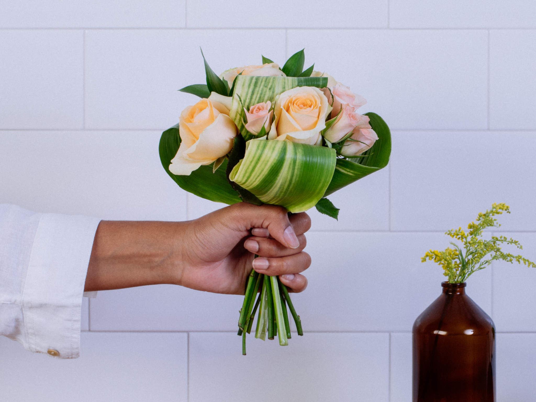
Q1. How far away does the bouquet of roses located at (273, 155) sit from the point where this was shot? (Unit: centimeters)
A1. 53.1 cm

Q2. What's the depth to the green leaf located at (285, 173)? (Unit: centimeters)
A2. 53.7 cm

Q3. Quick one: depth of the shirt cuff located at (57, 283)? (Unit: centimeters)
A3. 63.8 cm

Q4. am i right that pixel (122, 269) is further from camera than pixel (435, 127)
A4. no

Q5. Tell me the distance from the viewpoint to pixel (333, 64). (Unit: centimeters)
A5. 80.2 cm

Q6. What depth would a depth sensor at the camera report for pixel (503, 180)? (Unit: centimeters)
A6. 81.0 cm

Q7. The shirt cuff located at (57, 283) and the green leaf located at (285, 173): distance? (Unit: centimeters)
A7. 27.8 cm

